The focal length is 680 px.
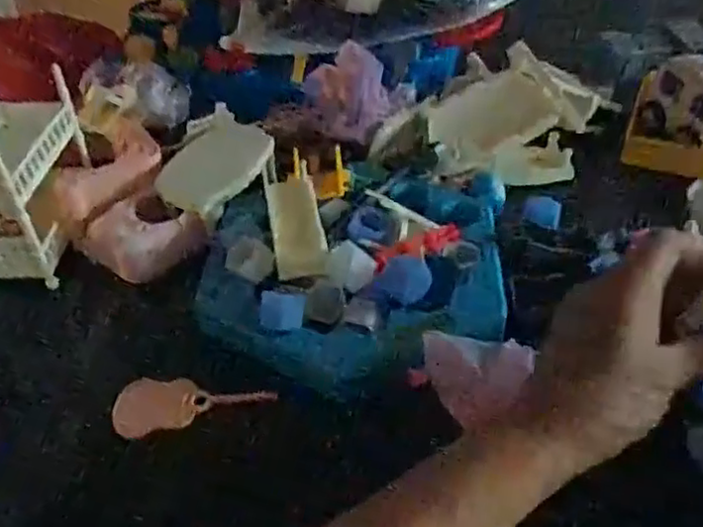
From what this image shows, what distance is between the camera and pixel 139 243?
45.9 centimetres

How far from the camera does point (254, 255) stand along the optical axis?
1.443 ft

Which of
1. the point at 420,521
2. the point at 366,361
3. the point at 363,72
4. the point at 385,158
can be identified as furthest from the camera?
the point at 385,158

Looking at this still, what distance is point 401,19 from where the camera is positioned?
0.567 m

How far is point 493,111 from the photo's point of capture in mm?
543

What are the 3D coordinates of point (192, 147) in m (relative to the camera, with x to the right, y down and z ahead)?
(-0.120, -0.088, 0.515)

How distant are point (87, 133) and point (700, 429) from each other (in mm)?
458

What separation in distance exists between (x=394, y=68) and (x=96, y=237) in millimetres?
285

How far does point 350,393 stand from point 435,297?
0.265ft

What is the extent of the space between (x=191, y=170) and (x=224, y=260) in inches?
3.66

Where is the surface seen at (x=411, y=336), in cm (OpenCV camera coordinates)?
(3.6, 4.3, 40.8)

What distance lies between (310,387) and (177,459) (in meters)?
0.083

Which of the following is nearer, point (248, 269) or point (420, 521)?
point (420, 521)

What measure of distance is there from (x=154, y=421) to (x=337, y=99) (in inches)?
11.45

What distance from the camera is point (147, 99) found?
551 millimetres

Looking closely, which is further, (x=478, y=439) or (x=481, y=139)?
(x=481, y=139)

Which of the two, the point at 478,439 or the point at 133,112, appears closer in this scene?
the point at 478,439

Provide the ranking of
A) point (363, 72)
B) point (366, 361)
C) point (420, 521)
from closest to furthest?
point (420, 521) < point (366, 361) < point (363, 72)

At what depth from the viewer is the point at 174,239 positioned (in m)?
0.465

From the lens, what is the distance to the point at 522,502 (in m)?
0.278

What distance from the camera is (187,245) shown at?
463mm

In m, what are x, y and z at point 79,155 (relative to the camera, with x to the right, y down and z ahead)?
(-0.209, -0.084, 0.526)

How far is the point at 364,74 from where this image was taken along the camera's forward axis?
0.531m
